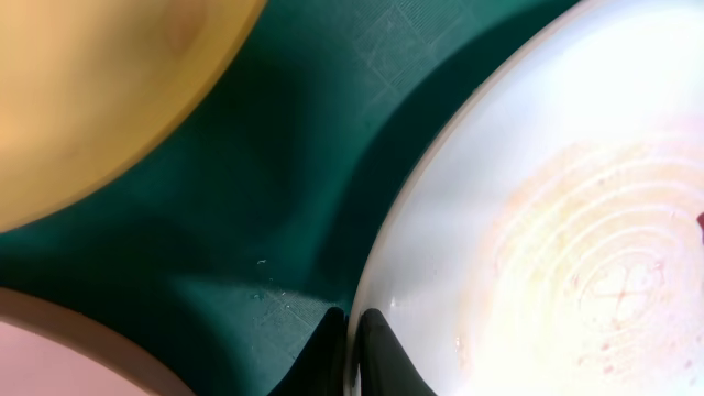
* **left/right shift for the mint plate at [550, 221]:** Right: 6.0 centimetres
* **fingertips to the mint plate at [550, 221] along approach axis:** 2.2 centimetres
